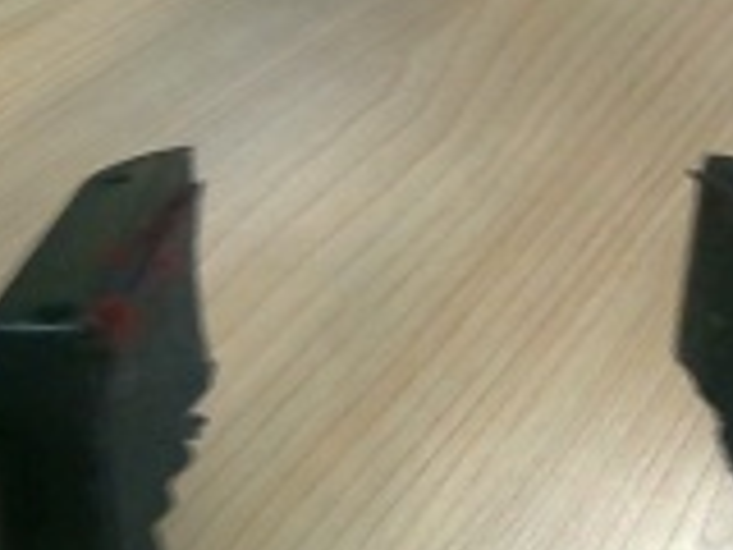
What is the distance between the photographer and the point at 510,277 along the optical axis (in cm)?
24.5

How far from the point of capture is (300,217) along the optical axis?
24.0cm

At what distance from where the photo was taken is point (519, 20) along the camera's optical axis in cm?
28.2

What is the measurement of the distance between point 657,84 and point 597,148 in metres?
0.032

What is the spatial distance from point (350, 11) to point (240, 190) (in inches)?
2.60

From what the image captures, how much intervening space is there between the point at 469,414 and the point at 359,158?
70 millimetres

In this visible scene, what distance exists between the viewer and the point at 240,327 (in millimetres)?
225

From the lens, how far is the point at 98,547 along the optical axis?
0.075 metres

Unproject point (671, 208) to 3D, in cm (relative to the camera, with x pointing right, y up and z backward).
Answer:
(8.1, 1.8, -26.4)

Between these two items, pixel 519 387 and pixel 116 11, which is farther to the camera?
pixel 116 11

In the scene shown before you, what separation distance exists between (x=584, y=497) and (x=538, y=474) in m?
0.011

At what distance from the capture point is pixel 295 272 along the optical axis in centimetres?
23.3

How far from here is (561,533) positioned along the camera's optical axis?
220 mm

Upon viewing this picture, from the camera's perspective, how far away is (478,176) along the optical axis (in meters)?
0.256

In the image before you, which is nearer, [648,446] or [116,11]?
[648,446]

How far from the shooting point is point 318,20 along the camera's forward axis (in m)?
0.267

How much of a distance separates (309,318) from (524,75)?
9.7 centimetres

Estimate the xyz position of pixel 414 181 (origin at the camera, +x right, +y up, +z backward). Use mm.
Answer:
(12, 24, -251)

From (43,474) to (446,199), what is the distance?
186 mm

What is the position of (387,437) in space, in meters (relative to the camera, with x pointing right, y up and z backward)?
(0.004, -0.035, -0.221)
